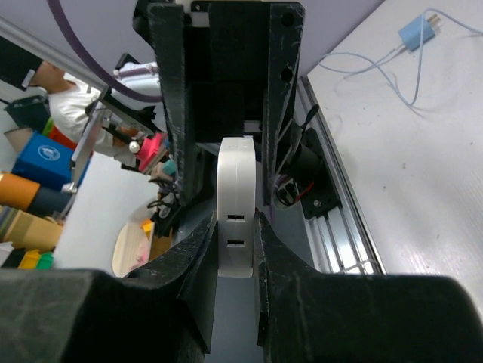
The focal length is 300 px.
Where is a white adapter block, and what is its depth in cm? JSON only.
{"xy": [237, 162], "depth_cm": 12.7}
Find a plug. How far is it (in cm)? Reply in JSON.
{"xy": [410, 33], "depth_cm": 49.5}
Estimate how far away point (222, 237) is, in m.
0.104
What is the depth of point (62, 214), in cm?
228.5
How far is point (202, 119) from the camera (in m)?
0.219
